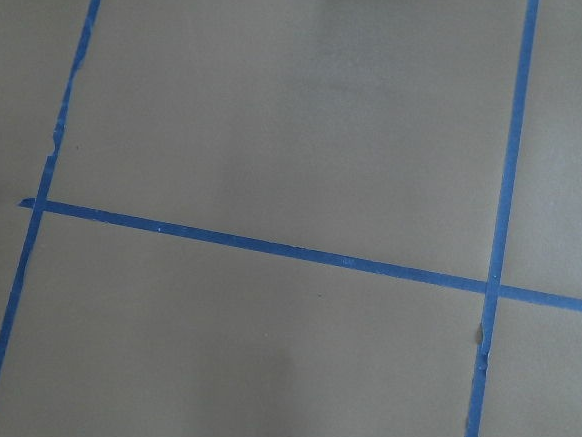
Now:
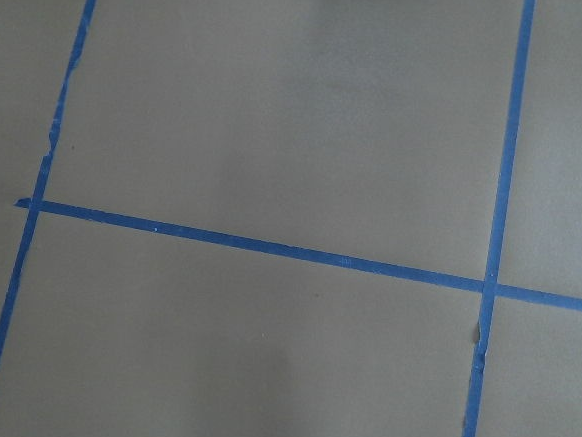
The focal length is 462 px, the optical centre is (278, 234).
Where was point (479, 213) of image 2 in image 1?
[482, 214]
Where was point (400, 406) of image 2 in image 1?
[403, 407]
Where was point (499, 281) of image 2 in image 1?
[502, 282]
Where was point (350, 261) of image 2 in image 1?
[353, 262]
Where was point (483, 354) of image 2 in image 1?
[486, 355]
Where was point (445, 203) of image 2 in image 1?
[448, 204]
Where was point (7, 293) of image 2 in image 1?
[11, 293]
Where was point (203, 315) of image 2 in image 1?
[206, 315]
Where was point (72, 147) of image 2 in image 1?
[76, 147]
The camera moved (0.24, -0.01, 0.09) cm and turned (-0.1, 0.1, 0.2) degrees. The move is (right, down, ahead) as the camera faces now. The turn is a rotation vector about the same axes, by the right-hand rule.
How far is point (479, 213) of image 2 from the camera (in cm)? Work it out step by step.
In image 1: (482, 214)
Lens distortion: small
Without the rotation = (482, 214) rotated by (0.1, -0.1, -0.2) degrees = (481, 212)
Shift in x = 481 - 479 = 2 px, too small to triangulate
Estimated depth ≈ 39.7 cm
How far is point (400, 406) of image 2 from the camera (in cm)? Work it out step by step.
In image 1: (403, 407)
Lens distortion: small
Without the rotation = (403, 407) rotated by (0.1, -0.1, -0.2) degrees = (403, 406)
Shift in x = 403 - 400 = 3 px, too small to triangulate
Estimated depth ≈ 38.1 cm
